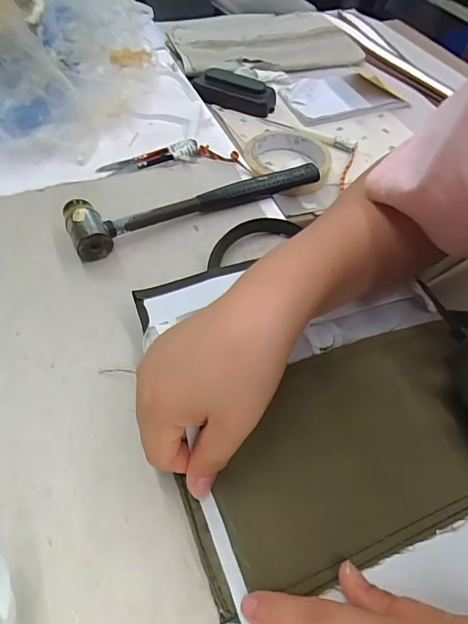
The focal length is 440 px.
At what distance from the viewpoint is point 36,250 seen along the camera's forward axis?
377mm

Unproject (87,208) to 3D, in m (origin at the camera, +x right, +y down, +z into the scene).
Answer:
(-0.123, -0.087, 0.368)

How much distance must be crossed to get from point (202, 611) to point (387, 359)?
0.635 feet

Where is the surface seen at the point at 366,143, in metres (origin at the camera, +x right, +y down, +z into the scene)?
(0.162, -0.205, 0.532)

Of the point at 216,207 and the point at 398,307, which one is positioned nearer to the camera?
the point at 398,307

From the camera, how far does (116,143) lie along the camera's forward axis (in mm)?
483

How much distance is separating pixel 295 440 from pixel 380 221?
148mm

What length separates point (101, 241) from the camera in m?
0.359

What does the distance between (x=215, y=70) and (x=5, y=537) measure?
56.2 cm

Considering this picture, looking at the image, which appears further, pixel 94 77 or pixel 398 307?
pixel 94 77

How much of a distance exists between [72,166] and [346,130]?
0.331m

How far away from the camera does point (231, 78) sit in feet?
1.888

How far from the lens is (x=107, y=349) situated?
0.317 metres

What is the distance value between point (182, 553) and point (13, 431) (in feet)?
0.430

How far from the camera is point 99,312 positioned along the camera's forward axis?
13.28 inches

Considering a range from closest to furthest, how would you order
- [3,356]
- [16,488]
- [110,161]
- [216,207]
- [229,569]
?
1. [229,569]
2. [16,488]
3. [3,356]
4. [216,207]
5. [110,161]

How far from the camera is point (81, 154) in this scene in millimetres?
453

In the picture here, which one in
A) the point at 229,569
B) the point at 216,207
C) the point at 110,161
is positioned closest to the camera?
the point at 229,569

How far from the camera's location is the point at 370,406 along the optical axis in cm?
28.8

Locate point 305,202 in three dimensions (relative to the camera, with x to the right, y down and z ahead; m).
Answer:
(0.075, -0.115, 0.458)

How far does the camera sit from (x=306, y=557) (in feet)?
0.768

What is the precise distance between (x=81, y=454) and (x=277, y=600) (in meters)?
0.137

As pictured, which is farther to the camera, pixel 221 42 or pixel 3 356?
pixel 221 42
